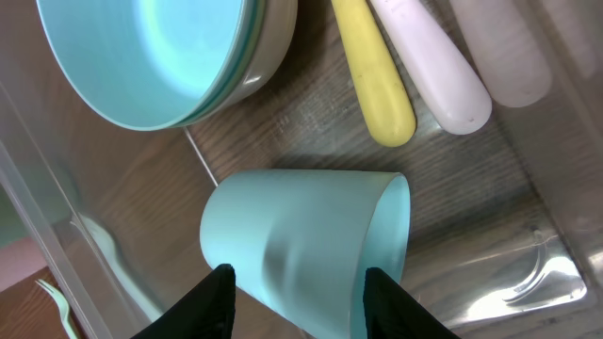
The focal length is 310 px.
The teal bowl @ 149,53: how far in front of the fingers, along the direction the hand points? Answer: about 121 mm
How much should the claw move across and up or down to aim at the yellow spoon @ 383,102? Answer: 38 mm to the right; 39 mm up
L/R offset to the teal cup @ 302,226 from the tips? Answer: 1 mm to the right
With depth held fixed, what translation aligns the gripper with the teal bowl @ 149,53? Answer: 90 mm to the left; 55 mm up
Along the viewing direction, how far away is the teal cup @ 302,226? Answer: about 117 mm
